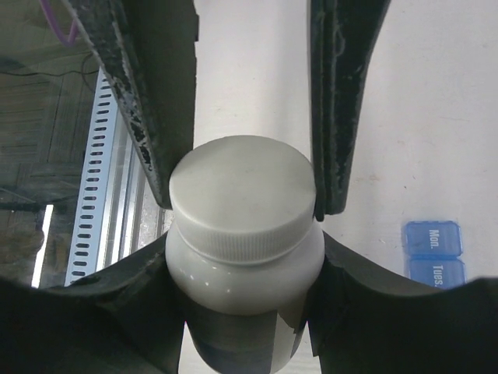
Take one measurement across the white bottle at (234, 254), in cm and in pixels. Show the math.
True size ~ 4.8 cm
Endpoints: (166, 254), (324, 254)
Apparent size = 324 - 166 = 158 px
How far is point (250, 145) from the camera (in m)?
0.089
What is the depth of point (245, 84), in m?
0.333
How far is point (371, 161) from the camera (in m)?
0.285
